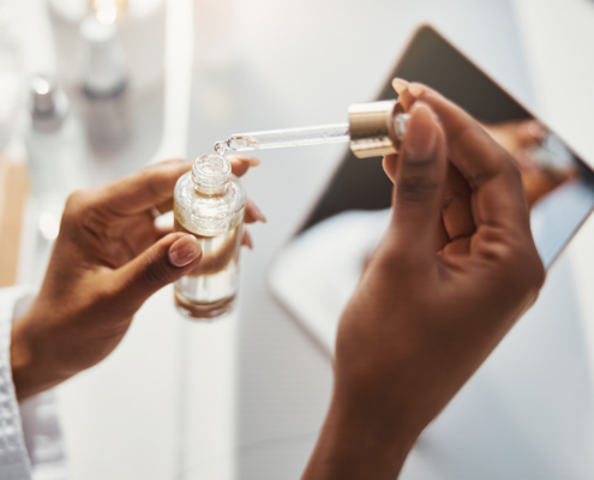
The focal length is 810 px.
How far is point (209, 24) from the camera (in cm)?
61.1
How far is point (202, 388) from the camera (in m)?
0.492
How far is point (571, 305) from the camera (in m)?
0.523
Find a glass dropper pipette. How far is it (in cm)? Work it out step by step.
Pixel: (359, 132)
Edge pixels: (215, 147), (405, 125)
Apparent size = √((405 - 215)² + (147 - 125)²) = 191 px
Actual size ≈ 8.5 cm
Distance = focal length · actual size / apparent size = 810 · 8.5 / 191 = 36.0 cm
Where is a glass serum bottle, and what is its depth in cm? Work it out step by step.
Pixel: (214, 234)
Edge pixels: (208, 318), (213, 155)
Apparent size = √((213 - 208)² + (318 - 155)²) = 163 px
Actual size ≈ 7.9 cm
Distance = focal length · actual size / apparent size = 810 · 7.9 / 163 = 39.3 cm
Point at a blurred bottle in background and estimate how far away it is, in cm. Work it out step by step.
Pixel: (53, 153)
Edge pixels: (49, 76), (57, 235)
Apparent size = √((57 - 49)² + (235 - 76)²) = 159 px
Actual size ≈ 10.2 cm
Distance = focal length · actual size / apparent size = 810 · 10.2 / 159 = 52.0 cm
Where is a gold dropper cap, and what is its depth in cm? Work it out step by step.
Pixel: (373, 129)
Edge pixels: (366, 157), (381, 101)
Apparent size = √((381 - 366)² + (157 - 101)²) = 58 px
Actual size ≈ 2.6 cm
Distance = focal length · actual size / apparent size = 810 · 2.6 / 58 = 36.3 cm
